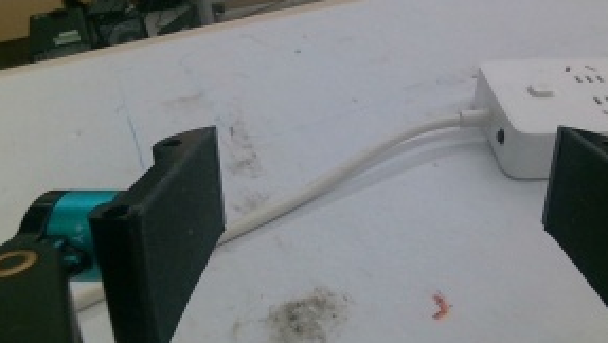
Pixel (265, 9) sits 236 cm from the camera.
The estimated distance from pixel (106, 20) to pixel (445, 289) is 166 cm.
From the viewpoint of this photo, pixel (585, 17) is 40 cm away.
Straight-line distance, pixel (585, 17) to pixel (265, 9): 213 cm.
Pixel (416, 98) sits 31 cm from the camera.
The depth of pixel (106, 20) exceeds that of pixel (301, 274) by 137 cm.
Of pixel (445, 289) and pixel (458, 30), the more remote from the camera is pixel (458, 30).
